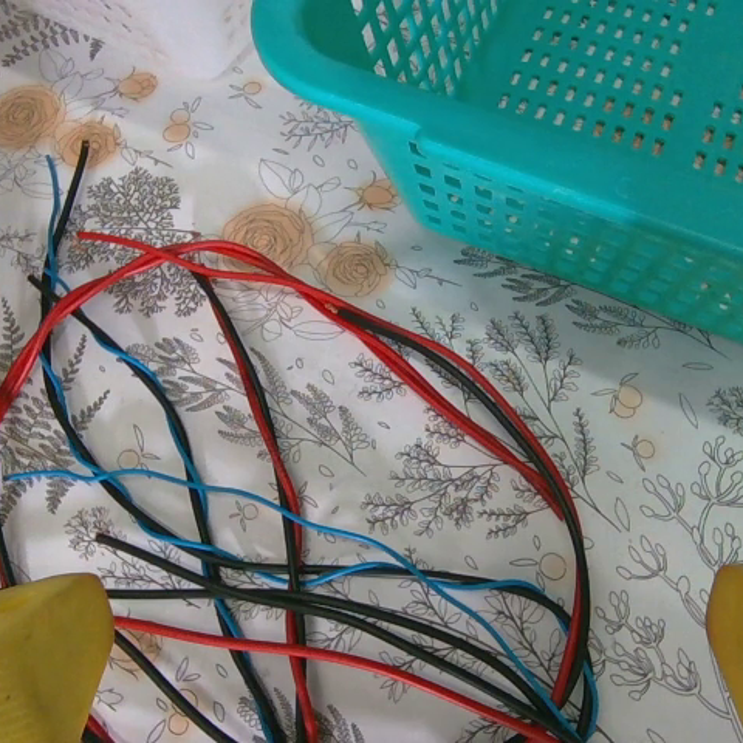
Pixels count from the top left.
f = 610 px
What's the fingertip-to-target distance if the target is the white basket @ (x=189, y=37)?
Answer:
Distance is 25.6cm.
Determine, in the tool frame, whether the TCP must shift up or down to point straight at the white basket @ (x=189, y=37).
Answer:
For pointing at the white basket @ (x=189, y=37), the required vertical shift in the gripper's frame is up.
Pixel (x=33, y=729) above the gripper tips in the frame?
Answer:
No.
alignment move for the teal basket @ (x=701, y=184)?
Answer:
6.6cm to the right and 5.3cm up in the tool frame.
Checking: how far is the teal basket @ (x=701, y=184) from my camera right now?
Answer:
Maybe 13.4cm.
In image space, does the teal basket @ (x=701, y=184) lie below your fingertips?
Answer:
No.
